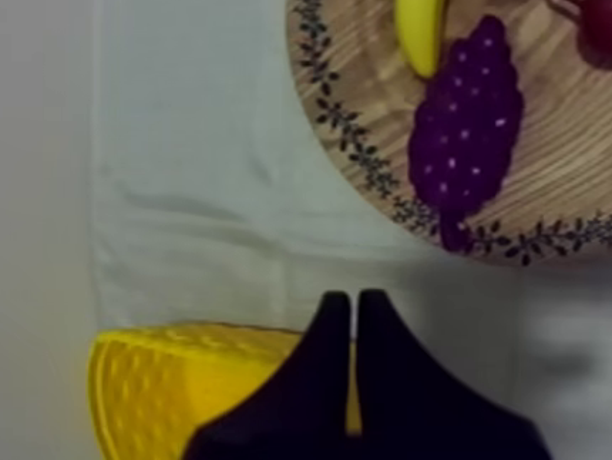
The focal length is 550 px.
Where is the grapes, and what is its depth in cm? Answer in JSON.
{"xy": [466, 131], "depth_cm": 29.2}
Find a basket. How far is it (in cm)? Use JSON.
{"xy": [167, 379], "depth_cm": 46.0}
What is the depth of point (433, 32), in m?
0.325
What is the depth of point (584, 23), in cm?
27.9
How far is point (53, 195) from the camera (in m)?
0.475
